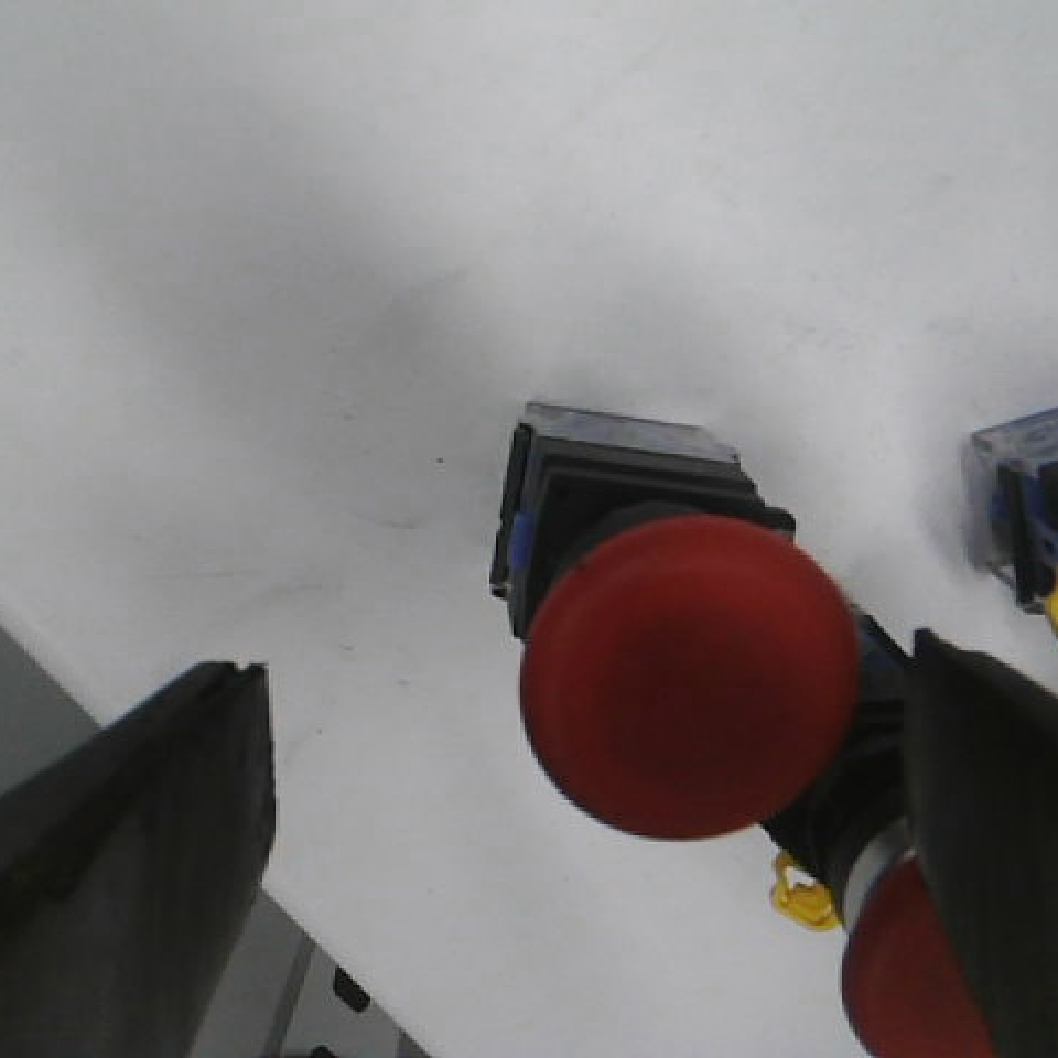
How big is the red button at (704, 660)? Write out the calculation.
Actual size ≈ 3.8 cm
Edge pixels: (569, 796), (808, 558)
Size in the image = sqrt((808 - 569)^2 + (796 - 558)^2) = 337 px
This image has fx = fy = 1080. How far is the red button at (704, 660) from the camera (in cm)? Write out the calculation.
Distance from the camera = focal length * actual size / size in the image = 1080 * 3.8 / 337 = 12.2 cm
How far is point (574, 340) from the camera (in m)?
0.18
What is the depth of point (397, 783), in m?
0.20
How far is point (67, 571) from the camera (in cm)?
18.3
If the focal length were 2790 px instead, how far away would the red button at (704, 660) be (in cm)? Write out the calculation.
Distance from the camera = focal length * actual size / size in the image = 2790 * 3.8 / 337 = 31.5 cm
